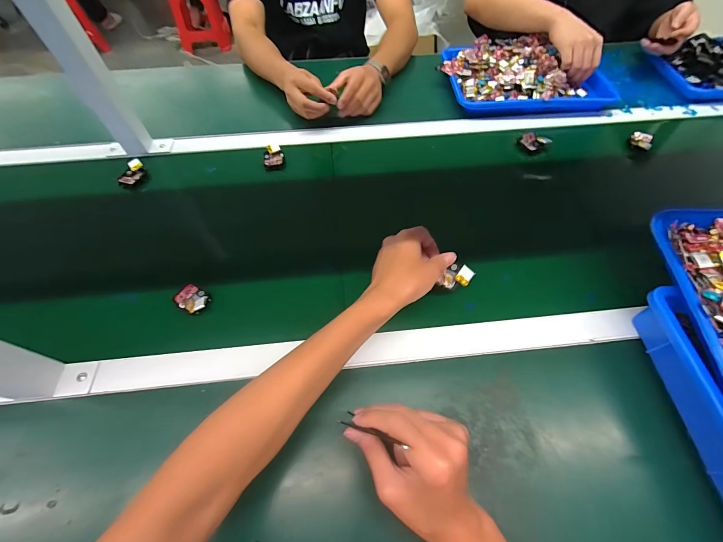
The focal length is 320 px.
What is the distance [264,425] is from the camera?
0.260 metres

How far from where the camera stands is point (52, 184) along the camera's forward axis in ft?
2.253

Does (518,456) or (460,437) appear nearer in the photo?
(460,437)

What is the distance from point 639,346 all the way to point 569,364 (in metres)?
0.098

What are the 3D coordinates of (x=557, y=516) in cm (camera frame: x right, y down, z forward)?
(19.6, 24.5, 31.7)

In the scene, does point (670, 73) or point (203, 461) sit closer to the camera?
point (203, 461)

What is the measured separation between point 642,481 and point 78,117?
1.496m

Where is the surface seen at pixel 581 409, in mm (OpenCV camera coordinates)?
(250, 158, 362)

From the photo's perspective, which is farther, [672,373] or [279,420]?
[672,373]

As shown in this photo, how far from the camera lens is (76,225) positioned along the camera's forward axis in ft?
2.347

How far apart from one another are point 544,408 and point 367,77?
2.042 ft

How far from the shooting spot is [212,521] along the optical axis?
237mm

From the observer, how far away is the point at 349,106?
2.014 feet

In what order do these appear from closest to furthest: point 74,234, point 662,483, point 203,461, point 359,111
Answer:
1. point 203,461
2. point 662,483
3. point 359,111
4. point 74,234

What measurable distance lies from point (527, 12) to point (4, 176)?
1122mm

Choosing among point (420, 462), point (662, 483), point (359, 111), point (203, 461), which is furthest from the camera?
point (359, 111)

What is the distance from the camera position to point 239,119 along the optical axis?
0.840 metres

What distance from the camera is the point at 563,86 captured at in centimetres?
65.3

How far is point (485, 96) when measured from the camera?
0.659 meters

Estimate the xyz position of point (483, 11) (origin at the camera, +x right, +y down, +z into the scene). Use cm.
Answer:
(28.4, -60.3, 74.1)

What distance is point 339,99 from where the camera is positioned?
600 millimetres

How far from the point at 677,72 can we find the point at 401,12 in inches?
24.99

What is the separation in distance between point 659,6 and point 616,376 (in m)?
1.039
